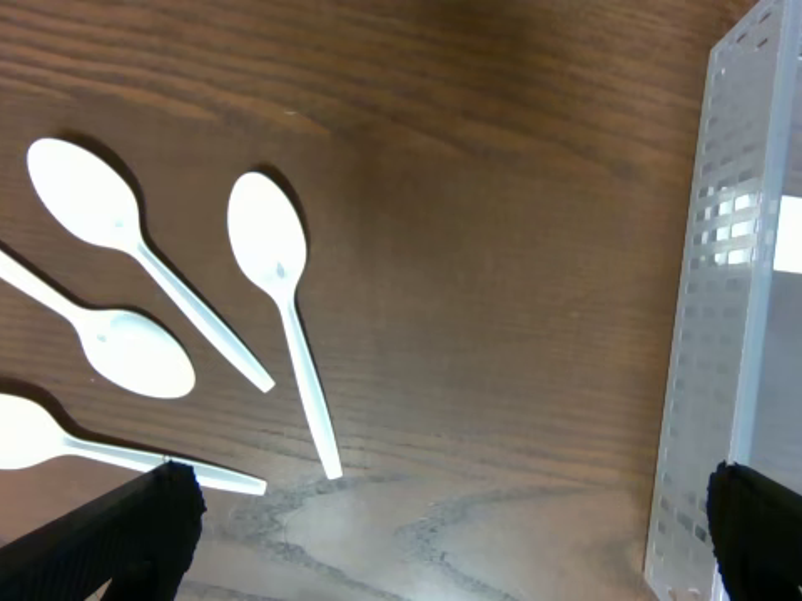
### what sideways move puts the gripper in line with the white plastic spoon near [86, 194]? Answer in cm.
Left by 19 centimeters

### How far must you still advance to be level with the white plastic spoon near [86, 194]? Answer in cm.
20 centimeters

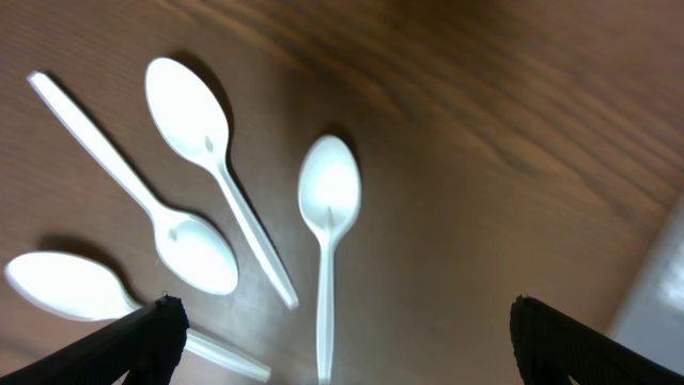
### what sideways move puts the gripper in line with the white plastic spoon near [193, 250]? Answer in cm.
Left by 9 centimeters

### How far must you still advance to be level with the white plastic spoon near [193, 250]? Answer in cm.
11 centimeters

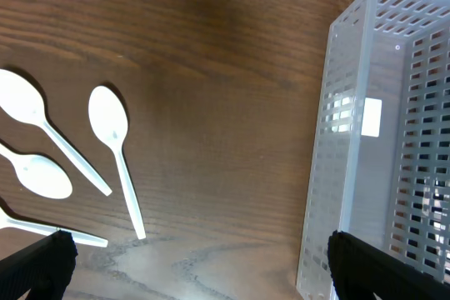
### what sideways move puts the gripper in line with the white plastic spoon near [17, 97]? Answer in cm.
Left by 19 centimeters

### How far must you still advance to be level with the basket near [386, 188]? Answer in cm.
20 centimeters

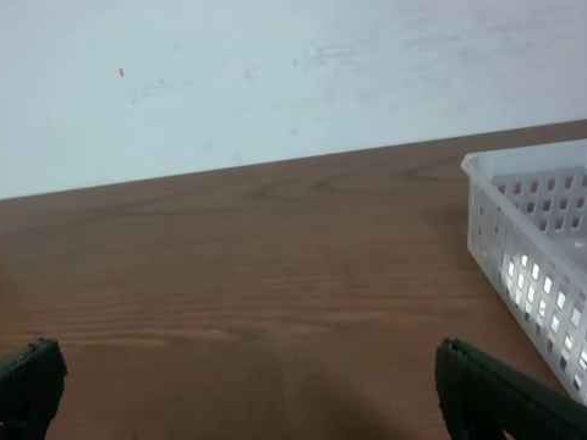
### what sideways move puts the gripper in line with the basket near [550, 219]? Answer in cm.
Right by 27 centimeters

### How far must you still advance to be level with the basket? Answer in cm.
25 centimeters

